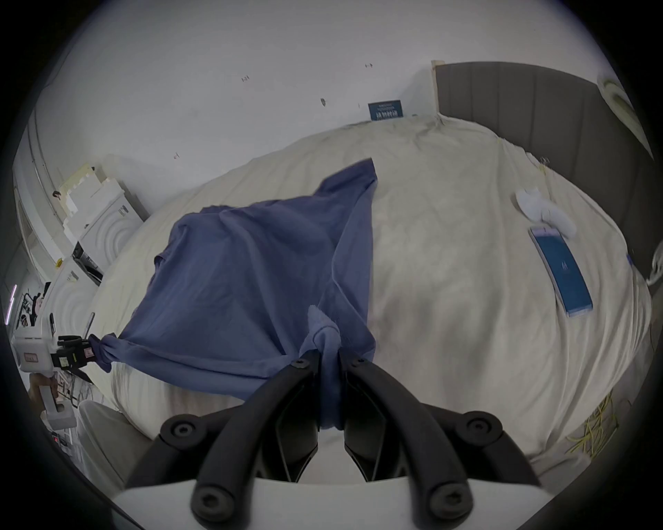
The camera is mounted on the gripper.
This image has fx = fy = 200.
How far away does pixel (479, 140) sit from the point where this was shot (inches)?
15.6 inches.
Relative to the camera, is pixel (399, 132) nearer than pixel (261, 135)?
Yes.
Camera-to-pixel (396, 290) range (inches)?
8.4 inches.
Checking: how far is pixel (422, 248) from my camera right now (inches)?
9.4 inches.
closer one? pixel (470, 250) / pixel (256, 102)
Pixel (470, 250).
